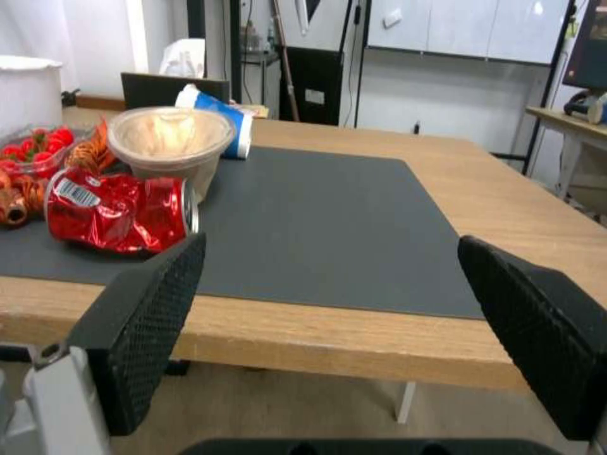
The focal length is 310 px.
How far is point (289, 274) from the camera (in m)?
0.284
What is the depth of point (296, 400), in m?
1.106
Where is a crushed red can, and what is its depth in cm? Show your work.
Location: (123, 213)
Endpoints: (117, 251), (125, 174)
Apparent size = √((125 - 117)² + (251 - 174)²) = 77 px
True size ≈ 7.2 cm
Distance from the camera = focal length · true size / apparent size = 310 · 7.2 / 77 = 29.0 cm
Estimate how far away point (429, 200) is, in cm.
45.1
